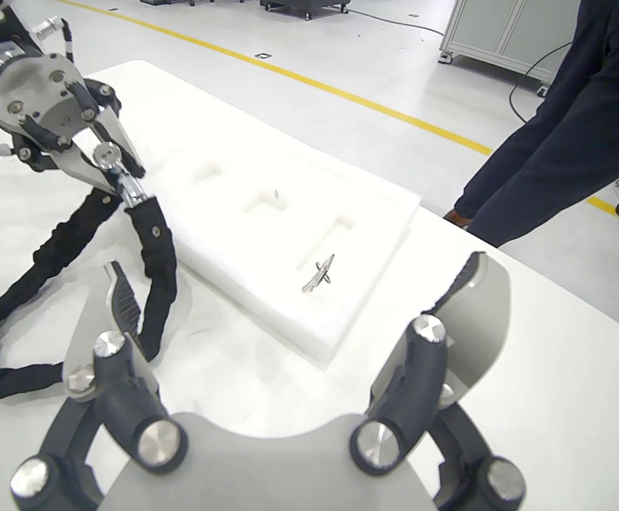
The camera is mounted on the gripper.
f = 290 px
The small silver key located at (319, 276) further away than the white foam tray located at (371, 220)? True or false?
false

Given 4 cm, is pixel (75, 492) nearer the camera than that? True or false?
false

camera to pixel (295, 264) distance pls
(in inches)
10.7 in

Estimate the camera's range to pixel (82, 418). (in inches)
2.8 in

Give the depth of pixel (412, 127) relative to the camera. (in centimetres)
183.2 cm

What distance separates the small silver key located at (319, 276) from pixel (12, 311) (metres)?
0.296 m

